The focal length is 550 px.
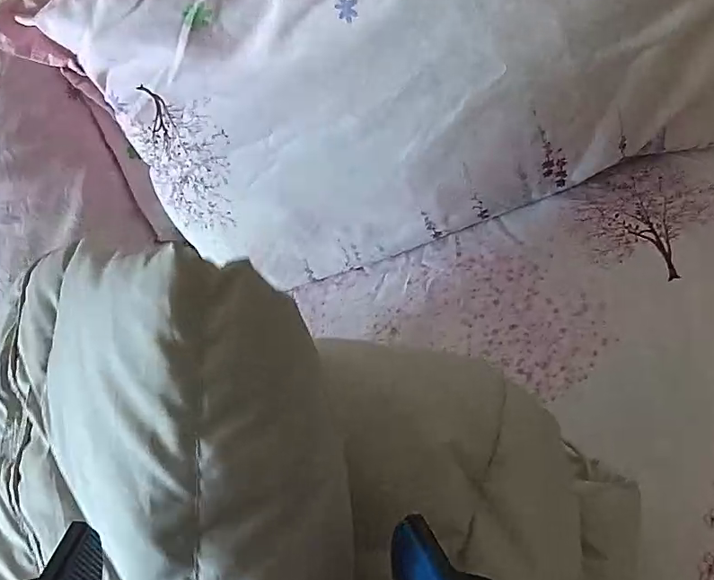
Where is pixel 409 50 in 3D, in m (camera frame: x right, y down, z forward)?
(0.038, -0.149, 0.323)

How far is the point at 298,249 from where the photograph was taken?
1.452ft

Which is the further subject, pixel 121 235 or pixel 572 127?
pixel 121 235

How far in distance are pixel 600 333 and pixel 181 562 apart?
0.904 ft

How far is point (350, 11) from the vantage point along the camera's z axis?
318mm

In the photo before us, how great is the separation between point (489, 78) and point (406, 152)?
0.078 meters

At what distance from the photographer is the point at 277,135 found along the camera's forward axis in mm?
385

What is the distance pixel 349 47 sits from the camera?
0.333 metres

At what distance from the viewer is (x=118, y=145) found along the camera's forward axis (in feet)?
1.601

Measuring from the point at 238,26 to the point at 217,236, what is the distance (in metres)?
0.184

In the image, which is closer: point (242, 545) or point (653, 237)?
point (242, 545)

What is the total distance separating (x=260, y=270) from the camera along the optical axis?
0.468 m

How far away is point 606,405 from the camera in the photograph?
275 mm

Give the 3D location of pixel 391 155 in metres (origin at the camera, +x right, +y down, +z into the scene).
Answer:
(0.025, -0.091, 0.371)

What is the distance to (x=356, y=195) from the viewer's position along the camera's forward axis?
0.395 m

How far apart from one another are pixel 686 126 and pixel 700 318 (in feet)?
0.498

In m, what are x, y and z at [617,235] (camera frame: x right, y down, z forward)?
(0.180, -0.043, 0.352)

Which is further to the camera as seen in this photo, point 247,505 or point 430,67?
point 430,67

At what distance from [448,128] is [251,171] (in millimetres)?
151

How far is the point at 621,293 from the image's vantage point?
1.053 feet

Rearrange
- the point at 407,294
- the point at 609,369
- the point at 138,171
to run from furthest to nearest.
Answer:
the point at 138,171, the point at 407,294, the point at 609,369

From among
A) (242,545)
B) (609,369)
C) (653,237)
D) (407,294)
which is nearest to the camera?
(242,545)

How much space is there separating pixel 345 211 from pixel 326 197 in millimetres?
17
